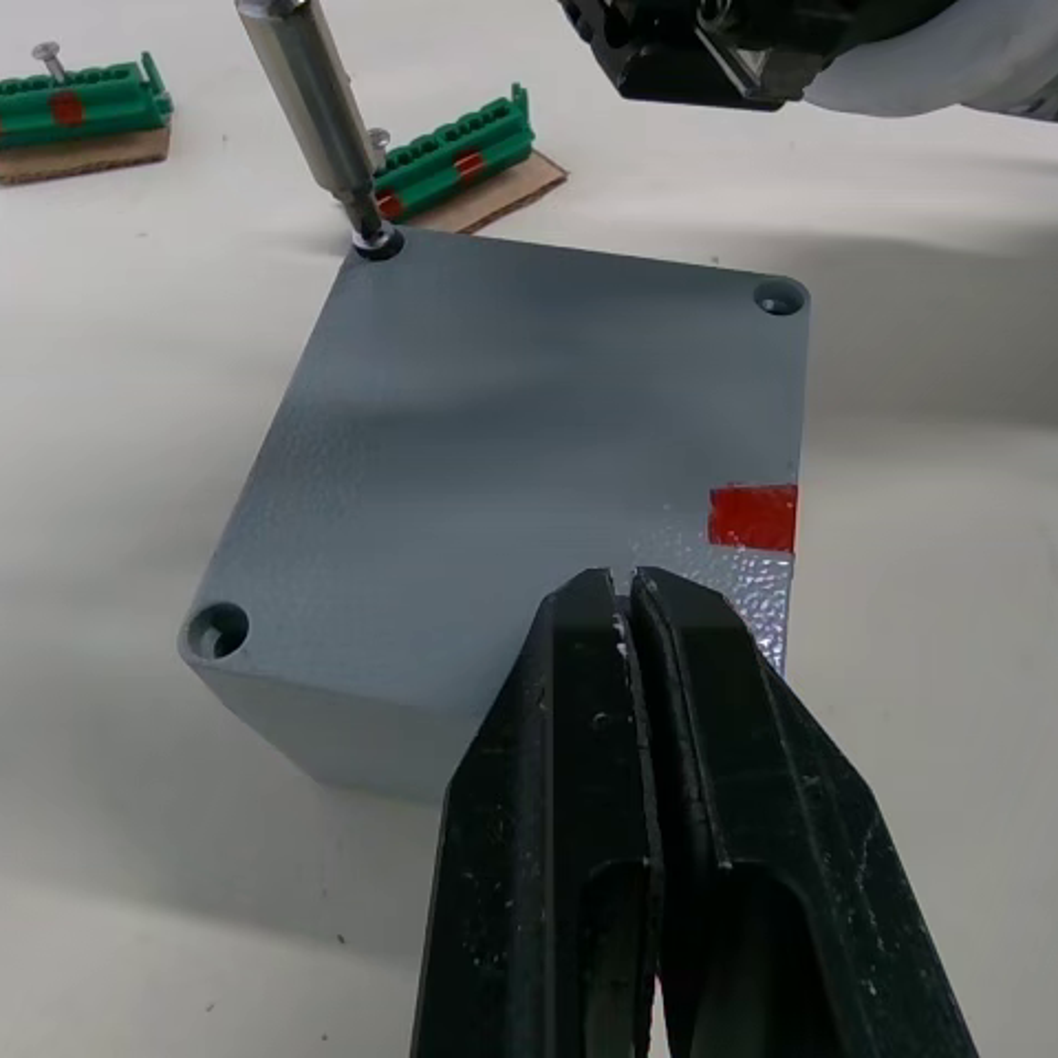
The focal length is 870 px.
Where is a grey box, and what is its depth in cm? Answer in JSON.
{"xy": [512, 417], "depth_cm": 11.7}
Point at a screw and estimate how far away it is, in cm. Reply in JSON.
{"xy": [47, 54], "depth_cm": 21.1}
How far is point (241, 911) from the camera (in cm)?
13.5
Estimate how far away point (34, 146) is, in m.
0.225
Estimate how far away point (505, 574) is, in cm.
10.5
